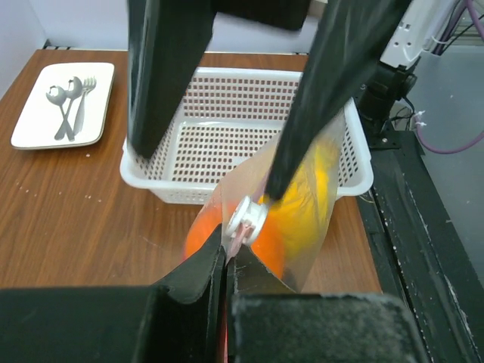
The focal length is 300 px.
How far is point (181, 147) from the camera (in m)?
0.55
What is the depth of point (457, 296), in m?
0.41
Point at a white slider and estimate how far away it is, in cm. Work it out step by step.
Location: (249, 215)
Edge pixels: (234, 214), (261, 227)
Size in pixels = sqrt((261 - 234)**2 + (227 - 214)**2) = 30 px
True size ~ 1.1 cm
Distance from the camera = focal length * true size / size in pixels = 300 * 1.1 / 30 = 11.0 cm
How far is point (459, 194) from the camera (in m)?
0.52
